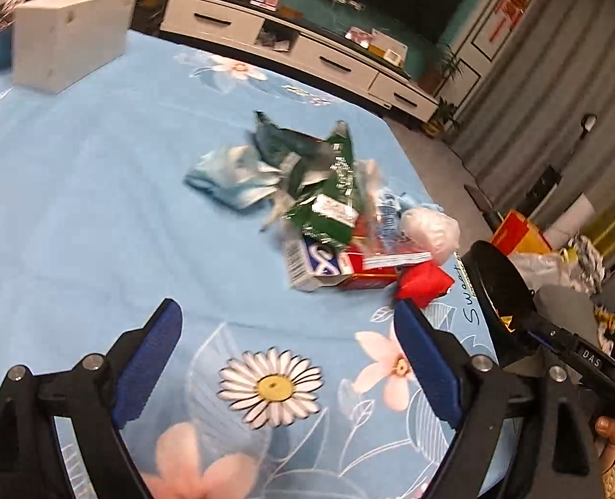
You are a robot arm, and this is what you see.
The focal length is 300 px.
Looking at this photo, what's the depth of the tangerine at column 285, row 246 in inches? No tangerine in view
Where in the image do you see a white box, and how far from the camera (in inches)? column 63, row 36, 7.2 inches
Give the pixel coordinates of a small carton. column 312, row 261
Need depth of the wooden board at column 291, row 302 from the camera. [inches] Not in the image
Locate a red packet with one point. column 425, row 281
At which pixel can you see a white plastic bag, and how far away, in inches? column 432, row 225, 11.7 inches
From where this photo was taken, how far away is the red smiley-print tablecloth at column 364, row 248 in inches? Red smiley-print tablecloth not found
